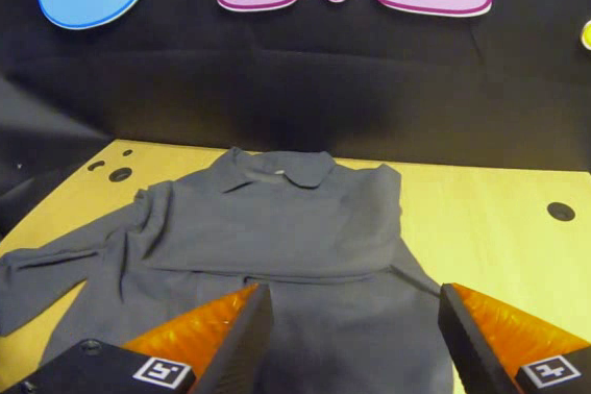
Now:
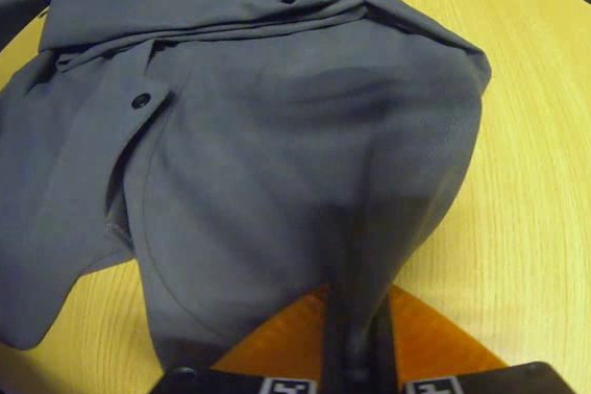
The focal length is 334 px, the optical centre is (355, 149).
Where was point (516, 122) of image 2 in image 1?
hidden
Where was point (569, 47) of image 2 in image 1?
[527, 278]
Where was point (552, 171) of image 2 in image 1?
hidden
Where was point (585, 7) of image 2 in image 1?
[550, 225]
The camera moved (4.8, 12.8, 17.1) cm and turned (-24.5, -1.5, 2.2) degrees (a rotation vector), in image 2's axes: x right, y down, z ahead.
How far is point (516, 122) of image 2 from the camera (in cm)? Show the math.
In image 1: hidden, so can't triangulate
Estimated depth ≈ 20.7 cm
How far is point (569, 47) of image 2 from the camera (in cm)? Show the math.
In image 1: (527, 278)
Lens distortion: too large to triangulate
Estimated depth ≈ 26.1 cm
